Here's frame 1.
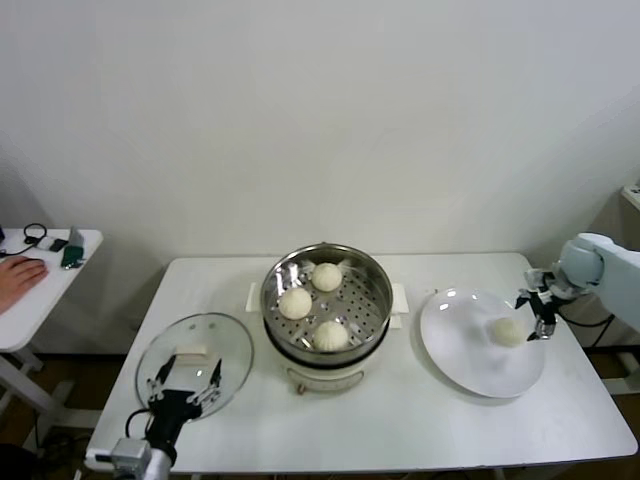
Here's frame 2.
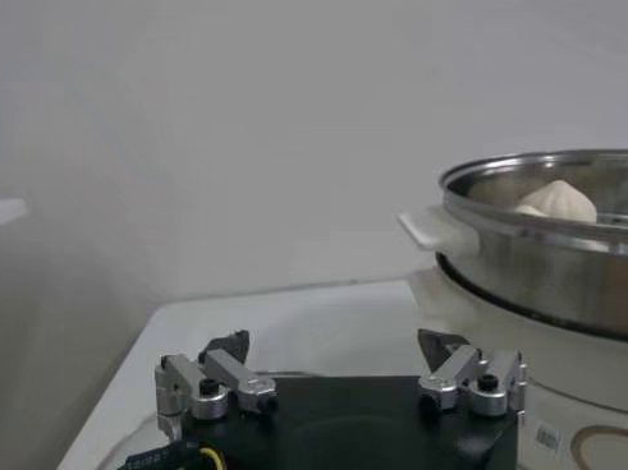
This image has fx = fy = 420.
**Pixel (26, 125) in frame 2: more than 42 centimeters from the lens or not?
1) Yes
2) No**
1

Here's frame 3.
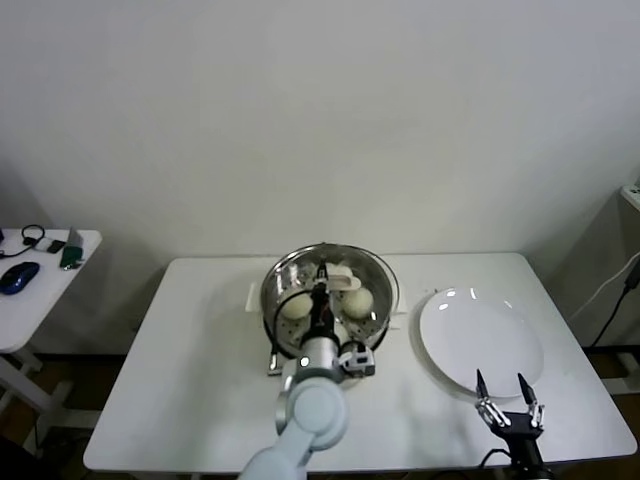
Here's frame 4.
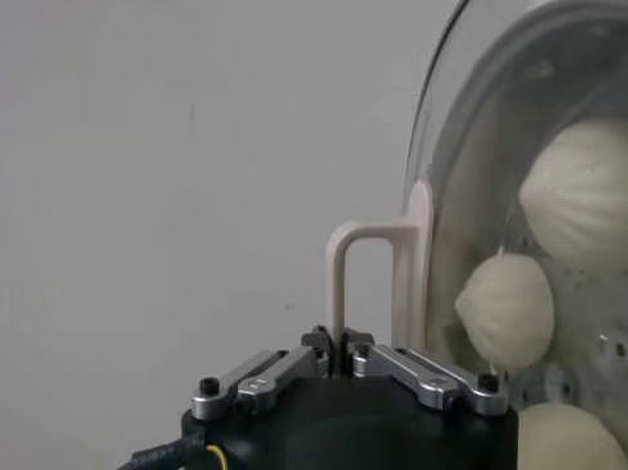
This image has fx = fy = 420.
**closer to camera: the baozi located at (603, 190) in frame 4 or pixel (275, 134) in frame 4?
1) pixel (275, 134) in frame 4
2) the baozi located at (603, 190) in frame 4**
2

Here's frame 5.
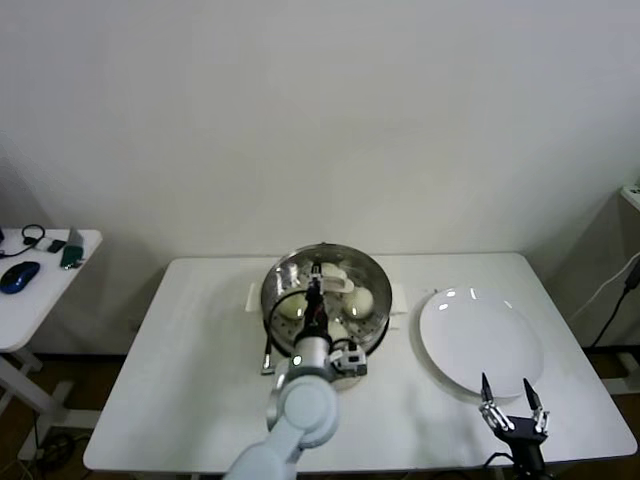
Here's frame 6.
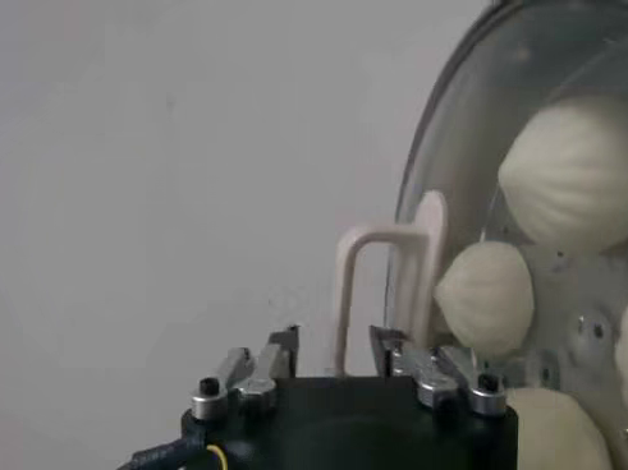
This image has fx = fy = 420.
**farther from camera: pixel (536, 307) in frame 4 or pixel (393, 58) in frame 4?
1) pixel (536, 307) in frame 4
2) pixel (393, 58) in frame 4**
2

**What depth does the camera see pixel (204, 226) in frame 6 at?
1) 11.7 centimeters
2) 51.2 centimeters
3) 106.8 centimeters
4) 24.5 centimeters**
2

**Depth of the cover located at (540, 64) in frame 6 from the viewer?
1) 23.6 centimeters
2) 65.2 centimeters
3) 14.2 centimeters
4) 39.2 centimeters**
1

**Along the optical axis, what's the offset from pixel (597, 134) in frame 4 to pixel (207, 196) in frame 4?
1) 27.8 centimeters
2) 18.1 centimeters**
1

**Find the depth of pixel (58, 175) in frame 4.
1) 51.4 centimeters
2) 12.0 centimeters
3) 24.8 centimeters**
1

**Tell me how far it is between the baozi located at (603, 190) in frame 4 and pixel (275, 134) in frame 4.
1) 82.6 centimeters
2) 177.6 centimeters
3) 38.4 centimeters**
3

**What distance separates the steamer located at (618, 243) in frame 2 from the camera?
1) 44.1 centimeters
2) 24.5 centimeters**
2

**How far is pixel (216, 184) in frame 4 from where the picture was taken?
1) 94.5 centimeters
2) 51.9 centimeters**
2

